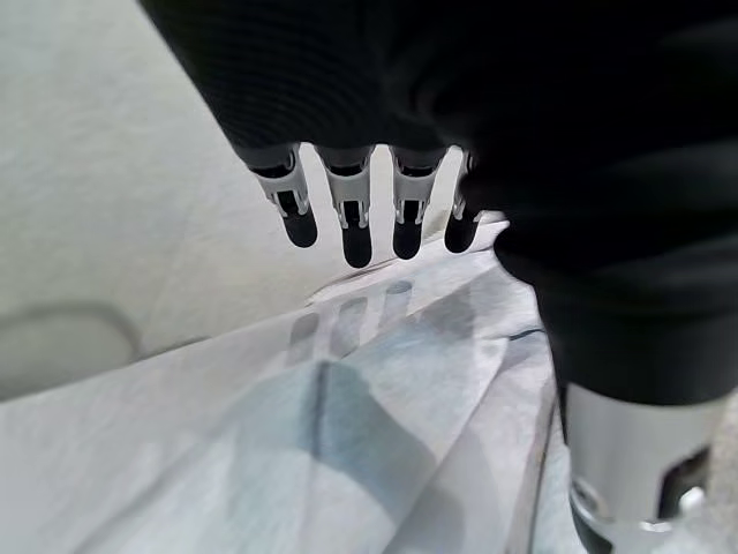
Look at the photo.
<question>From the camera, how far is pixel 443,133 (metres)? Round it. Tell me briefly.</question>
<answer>The z-distance from the camera to pixel 443,133 is 0.06 m.</answer>
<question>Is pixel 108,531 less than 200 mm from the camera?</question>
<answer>Yep</answer>
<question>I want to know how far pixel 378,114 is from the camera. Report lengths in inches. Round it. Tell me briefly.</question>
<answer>From the lens, pixel 378,114 is about 3 in away.</answer>
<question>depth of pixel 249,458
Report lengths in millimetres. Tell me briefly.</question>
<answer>The camera sees pixel 249,458 at a depth of 138 mm.</answer>
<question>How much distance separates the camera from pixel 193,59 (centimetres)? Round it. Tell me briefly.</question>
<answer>Pixel 193,59 sits 6 cm from the camera.</answer>
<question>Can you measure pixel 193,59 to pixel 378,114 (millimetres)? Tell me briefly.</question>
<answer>The actual distance between pixel 193,59 and pixel 378,114 is close to 33 mm.</answer>
